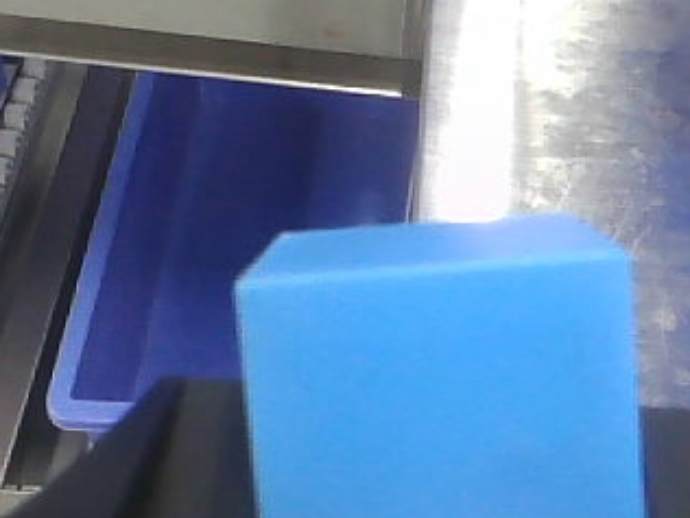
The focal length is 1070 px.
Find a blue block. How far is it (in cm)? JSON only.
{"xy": [442, 401], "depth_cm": 9.4}
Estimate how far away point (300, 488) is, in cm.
9.6
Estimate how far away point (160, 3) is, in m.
0.548
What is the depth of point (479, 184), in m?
0.409
